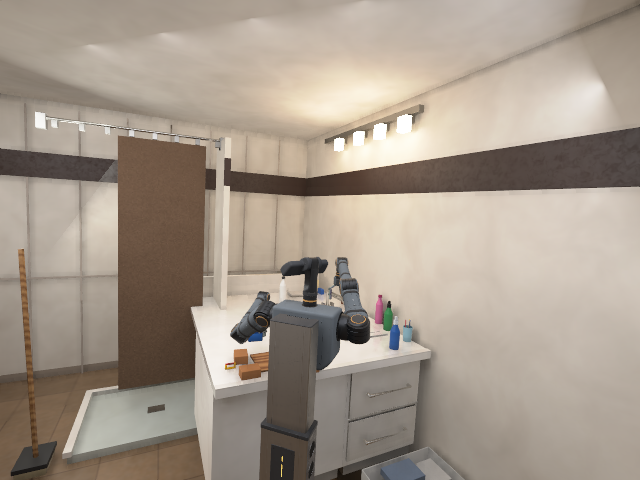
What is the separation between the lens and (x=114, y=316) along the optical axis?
11.453ft

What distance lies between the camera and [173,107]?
10.091 ft

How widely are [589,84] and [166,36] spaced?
2.05m

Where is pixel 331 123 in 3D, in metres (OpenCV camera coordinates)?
(0.116, -1.170, 3.342)

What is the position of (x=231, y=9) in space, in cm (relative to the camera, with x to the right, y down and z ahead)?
(-39.5, -102.8, 148.3)

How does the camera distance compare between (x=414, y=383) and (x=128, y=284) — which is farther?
(x=128, y=284)

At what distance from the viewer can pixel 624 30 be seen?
134.4 cm

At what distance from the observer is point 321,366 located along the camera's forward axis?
4.429 feet

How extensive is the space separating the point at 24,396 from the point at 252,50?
11.499 ft

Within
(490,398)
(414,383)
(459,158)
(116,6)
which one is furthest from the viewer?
(414,383)

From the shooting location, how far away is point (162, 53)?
1.96 meters

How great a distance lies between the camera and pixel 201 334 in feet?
7.64

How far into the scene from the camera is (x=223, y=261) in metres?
2.85

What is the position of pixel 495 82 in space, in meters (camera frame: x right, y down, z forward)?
(0.981, -0.881, 1.860)

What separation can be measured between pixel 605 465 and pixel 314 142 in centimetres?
361.8

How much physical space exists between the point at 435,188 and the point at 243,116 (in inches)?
79.71

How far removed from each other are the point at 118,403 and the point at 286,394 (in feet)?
7.74

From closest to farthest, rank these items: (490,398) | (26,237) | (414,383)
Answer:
(490,398), (414,383), (26,237)

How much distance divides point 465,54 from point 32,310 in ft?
13.62

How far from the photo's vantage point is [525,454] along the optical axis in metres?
1.69

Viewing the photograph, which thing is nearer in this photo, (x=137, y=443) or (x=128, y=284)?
(x=137, y=443)

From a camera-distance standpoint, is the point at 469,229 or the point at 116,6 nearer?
the point at 116,6

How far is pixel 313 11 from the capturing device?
4.806 feet
